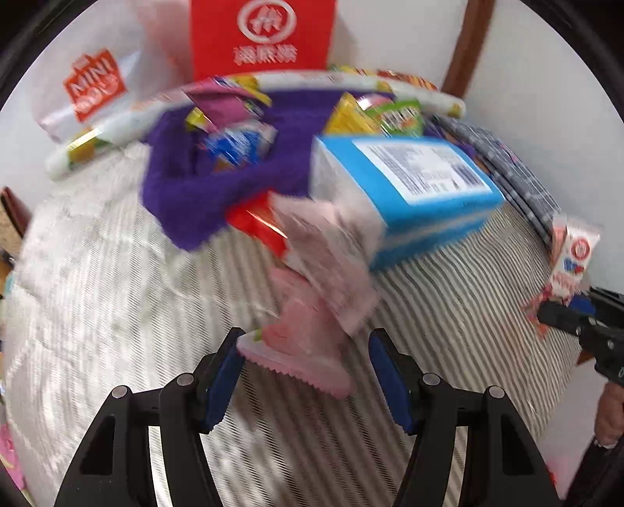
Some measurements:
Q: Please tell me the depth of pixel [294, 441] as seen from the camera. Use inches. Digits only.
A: 4.0
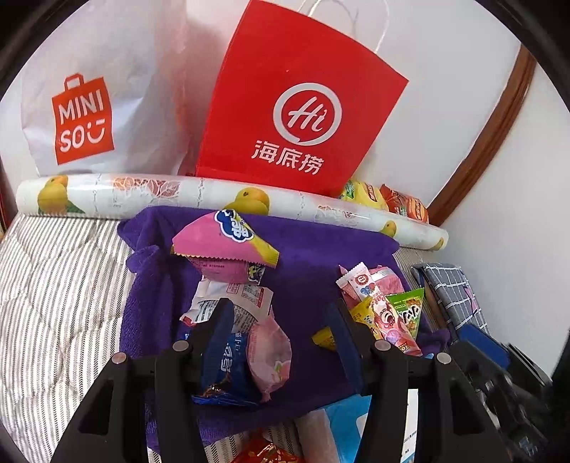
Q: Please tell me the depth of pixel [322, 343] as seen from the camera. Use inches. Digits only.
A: 7.9
